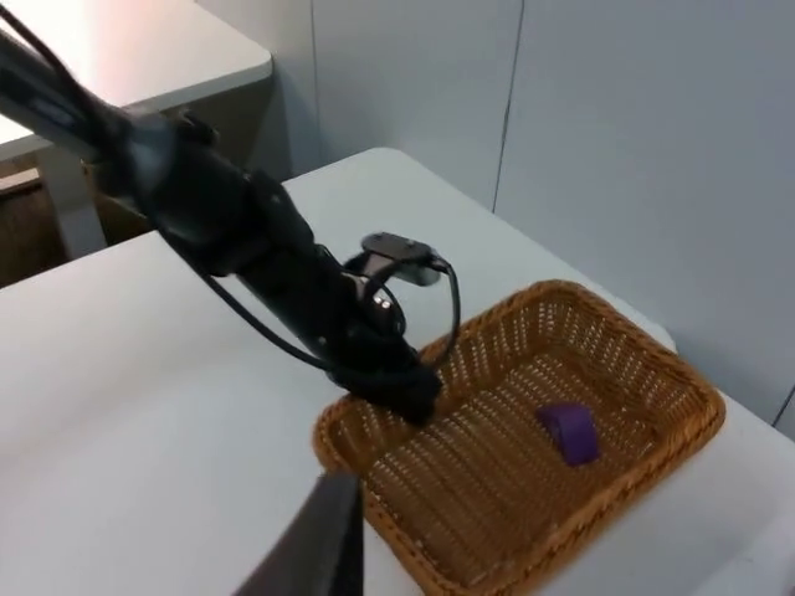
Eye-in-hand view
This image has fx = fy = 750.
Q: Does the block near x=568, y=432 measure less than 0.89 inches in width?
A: no
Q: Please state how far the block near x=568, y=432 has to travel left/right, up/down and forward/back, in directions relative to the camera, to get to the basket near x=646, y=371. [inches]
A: 2.9 inches to the right, then 2.0 inches up, then 0.8 inches forward
